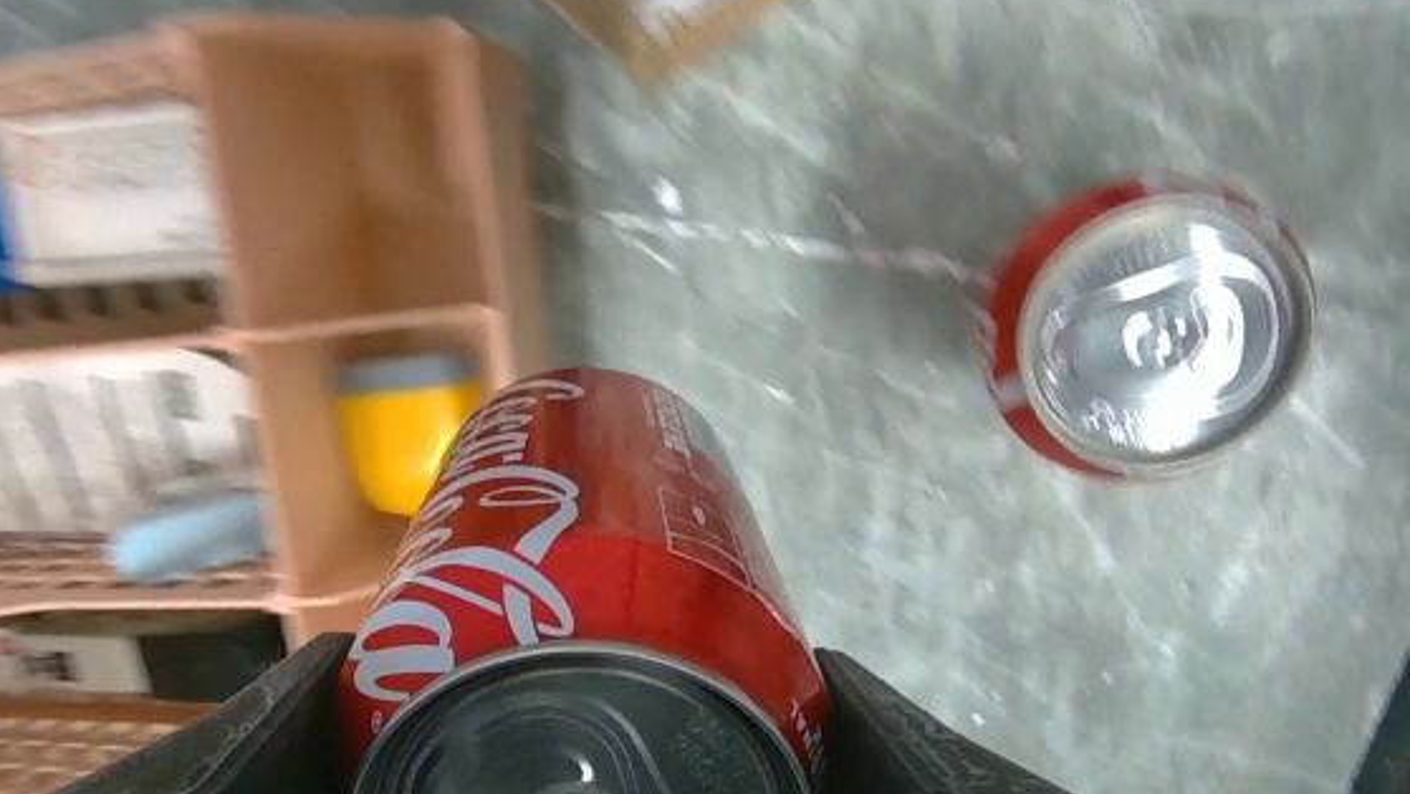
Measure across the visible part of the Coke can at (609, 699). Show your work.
Actual size ≈ 5.9 cm
Edge pixels: (339, 699), (825, 699)
Size in the image = 825 − 339 = 486 px
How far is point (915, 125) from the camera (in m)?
0.300
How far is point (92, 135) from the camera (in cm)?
32.6
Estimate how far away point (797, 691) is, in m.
0.118
